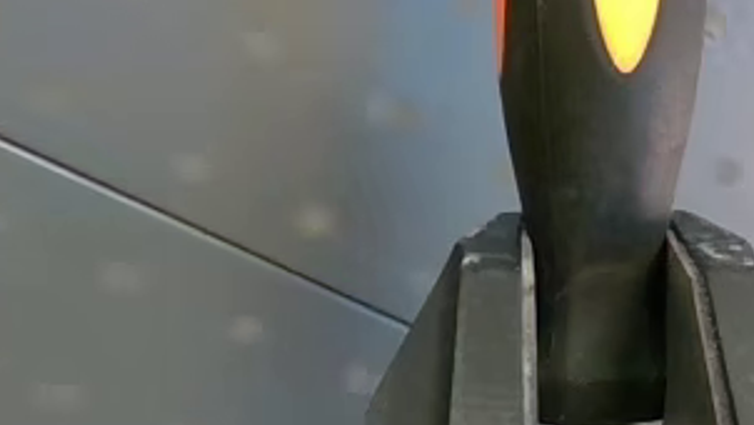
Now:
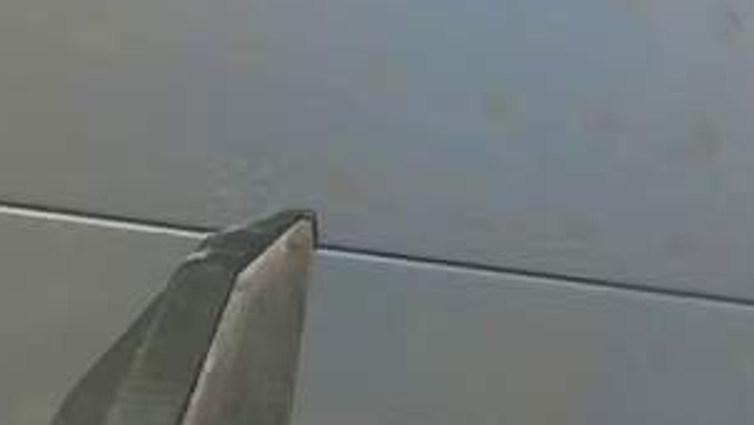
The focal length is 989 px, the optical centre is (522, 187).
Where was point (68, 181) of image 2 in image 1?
[177, 182]
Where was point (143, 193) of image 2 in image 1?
[243, 215]
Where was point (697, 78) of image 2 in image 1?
out of view
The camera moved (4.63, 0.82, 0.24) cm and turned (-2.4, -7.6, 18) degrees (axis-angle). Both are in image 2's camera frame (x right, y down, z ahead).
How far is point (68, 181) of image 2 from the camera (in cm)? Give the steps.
Same point in image 1: (177, 182)
Lens distortion: small
With the camera's turn undone = (177, 182) rotated by (2.4, 7.6, -18) degrees = (325, 225)
Parallax in x = 325 - 68 = 257 px
Pixels from centre = 325 - 522 = -197 px
Depth = (focal length * move right - pixels from centre * move ahead) / parallax = (989 * 4.63 - (-197) * 0.24) / 257 = (4579.07 - (-47.28)) / 257 = 4626.35 / 257 = 18.0 cm
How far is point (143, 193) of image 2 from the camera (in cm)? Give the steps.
Same point in image 1: (243, 215)
Lens distortion: small
With the camera's turn undone = (243, 215) rotated by (2.4, 7.6, -18) degrees = (394, 236)
Parallax in x = 394 - 143 = 251 px
Pixels from centre = 394 - 522 = -128 px
Depth = (focal length * move right - pixels from centre * move ahead) / parallax = (989 * 4.63 - (-128) * 0.24) / 251 = (4579.07 - (-30.72)) / 251 = 4609.79 / 251 = 18.4 cm
